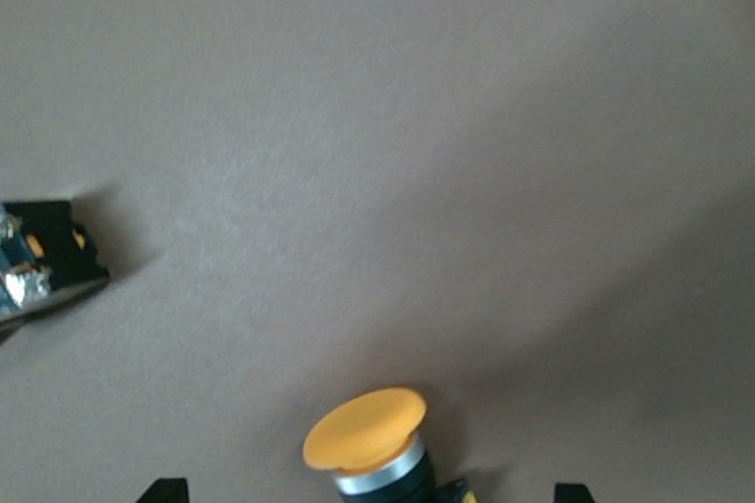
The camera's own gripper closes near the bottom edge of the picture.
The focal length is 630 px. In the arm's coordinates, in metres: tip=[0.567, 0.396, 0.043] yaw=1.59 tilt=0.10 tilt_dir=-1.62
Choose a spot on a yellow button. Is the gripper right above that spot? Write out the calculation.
Yellow button: pixel (384, 489)
Going straight down, the gripper lands at: (386, 472)
Error right in the image ≈ 0.000 m
Error up in the image ≈ -0.005 m
Image right, in the arm's axes = (cos(yaw), sin(yaw)) = (cos(1.59), sin(1.59)) = (-0.019, 1.000)
Image up, in the arm's axes = (-sin(yaw), cos(yaw)) = (-1.000, -0.019)
Move = error right × image right + error up × image up = 0.000 × (-0.019, 1.000) + (-0.005) × (-1.000, -0.019) = (0.005, 0.000) m
New position = tip + move = (0.567, 0.396) + (0.005, 0.000) = (0.572, 0.396) m
Distance to move = √(0.005² + 0.000²) = 0.005 m
Lined up (within 0.02 m)? 0.005 < 0.02, so yes
